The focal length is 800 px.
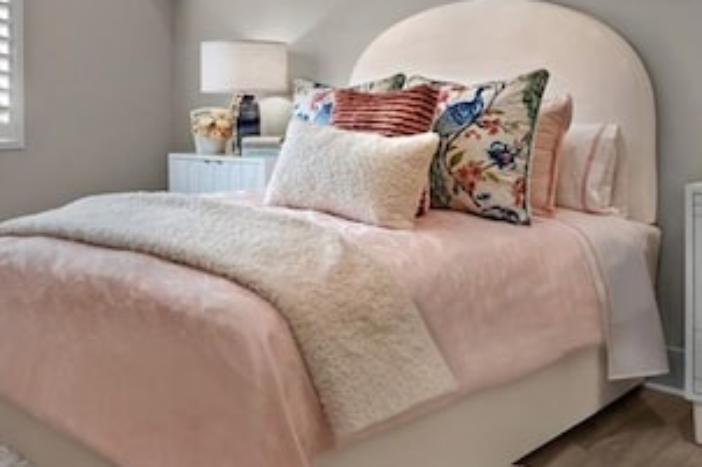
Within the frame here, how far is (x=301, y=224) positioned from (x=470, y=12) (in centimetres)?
174

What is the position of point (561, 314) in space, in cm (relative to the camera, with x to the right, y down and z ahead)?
(61, 23, 237)

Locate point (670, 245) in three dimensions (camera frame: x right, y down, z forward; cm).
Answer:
(117, 4, 300)

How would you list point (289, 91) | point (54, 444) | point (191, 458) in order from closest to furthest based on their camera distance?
point (191, 458), point (54, 444), point (289, 91)

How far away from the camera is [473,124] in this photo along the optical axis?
2673mm

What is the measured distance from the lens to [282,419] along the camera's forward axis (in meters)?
1.55

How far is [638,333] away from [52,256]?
183 cm

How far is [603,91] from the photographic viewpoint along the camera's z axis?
303 centimetres

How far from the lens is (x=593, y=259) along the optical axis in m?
2.57

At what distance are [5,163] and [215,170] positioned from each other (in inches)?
46.8

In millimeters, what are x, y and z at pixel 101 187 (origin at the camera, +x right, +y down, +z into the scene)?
(-1501, -283, 4735)

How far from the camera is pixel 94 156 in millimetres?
4672

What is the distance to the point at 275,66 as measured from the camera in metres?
4.11

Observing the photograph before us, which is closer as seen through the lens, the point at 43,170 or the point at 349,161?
the point at 349,161

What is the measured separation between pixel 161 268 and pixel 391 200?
0.75 meters

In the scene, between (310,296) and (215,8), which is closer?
(310,296)

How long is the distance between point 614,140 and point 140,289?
6.24 ft

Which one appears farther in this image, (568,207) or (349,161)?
(568,207)

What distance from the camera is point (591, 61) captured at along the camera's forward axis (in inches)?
120

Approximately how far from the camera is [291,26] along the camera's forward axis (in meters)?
4.26

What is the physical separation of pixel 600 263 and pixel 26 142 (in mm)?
3189

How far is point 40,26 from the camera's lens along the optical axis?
4.33 meters

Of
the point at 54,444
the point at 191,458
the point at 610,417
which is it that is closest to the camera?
the point at 191,458
